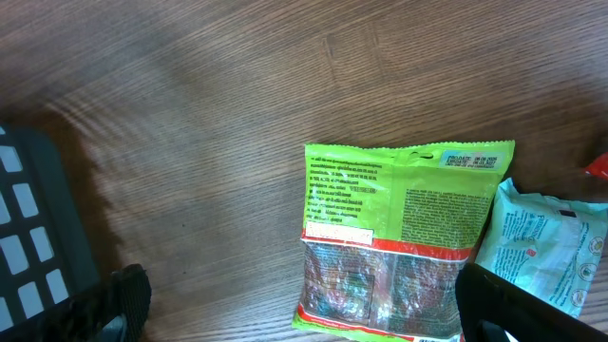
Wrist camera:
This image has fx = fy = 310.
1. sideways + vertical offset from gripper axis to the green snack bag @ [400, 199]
0.068 m to the right, then 0.043 m down
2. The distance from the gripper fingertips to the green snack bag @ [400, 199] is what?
~0.143 m
